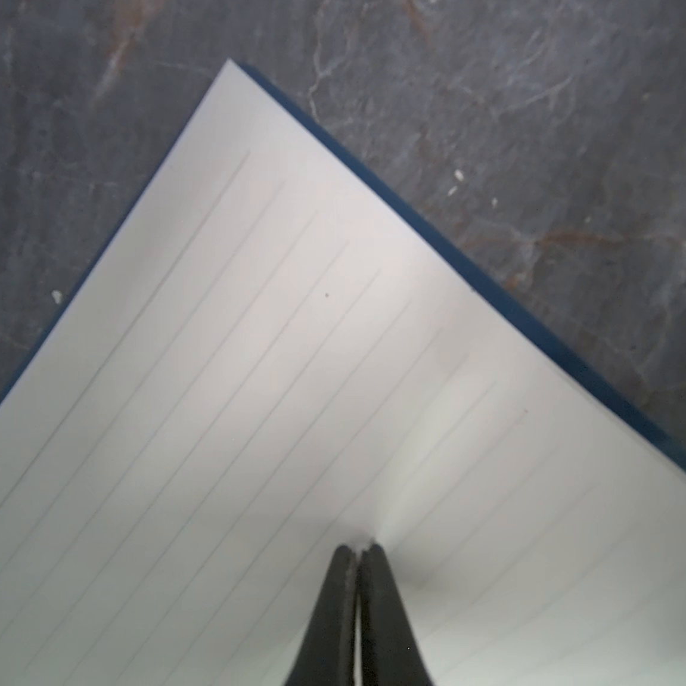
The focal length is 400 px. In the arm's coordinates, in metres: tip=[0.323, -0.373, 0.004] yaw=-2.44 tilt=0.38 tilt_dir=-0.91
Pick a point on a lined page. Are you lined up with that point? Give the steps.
Lined page: at (275, 394)
Spot straight below the gripper: (360, 552)
Offset right in the picture ≈ -0.020 m
Offset up in the picture ≈ 0.037 m
Picture right, in the arm's axes = (cos(yaw), sin(yaw)) = (cos(-2.44), sin(-2.44)) = (-0.764, -0.645)
Picture up, in the arm's axes = (-sin(yaw), cos(yaw)) = (0.645, -0.764)
Move = offset right × picture right + offset up × picture up = -0.020 × (-0.764, -0.645) + 0.037 × (0.645, -0.764) = (0.039, -0.015) m
Goal = tip + move = (0.323, -0.373) + (0.039, -0.015) = (0.362, -0.388) m
Length of the move = √(0.039² + (-0.015)²) = 0.042 m
Lined up (within 0.02 m)? 0.042 ≥ 0.02, so no
